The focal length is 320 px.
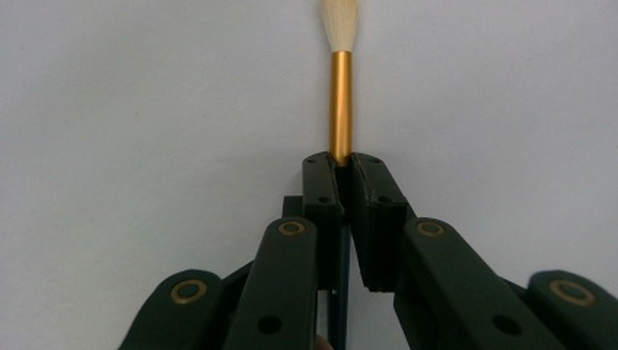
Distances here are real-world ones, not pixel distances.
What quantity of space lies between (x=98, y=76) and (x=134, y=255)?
64 millimetres

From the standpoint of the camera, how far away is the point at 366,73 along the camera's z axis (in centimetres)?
10.4

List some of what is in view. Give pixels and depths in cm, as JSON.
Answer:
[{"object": "brush", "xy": [338, 102], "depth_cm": 10.1}]

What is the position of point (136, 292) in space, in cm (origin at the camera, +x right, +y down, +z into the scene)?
(-6.4, 4.4, 11.7)

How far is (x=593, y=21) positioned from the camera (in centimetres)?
10.1

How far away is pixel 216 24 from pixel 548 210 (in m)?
0.13

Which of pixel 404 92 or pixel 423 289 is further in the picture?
pixel 404 92

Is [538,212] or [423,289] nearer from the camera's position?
[423,289]

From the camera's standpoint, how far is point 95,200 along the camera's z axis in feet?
0.37

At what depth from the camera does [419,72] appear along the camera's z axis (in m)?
0.10

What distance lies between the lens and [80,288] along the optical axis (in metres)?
0.12

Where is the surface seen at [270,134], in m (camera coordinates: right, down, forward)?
(-0.013, -0.014, 0.107)

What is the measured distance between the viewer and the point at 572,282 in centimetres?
5.8

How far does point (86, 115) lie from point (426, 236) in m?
0.11

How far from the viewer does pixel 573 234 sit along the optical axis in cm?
11.1

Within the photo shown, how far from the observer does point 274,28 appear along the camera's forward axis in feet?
0.34

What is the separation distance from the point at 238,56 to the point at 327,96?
0.03m
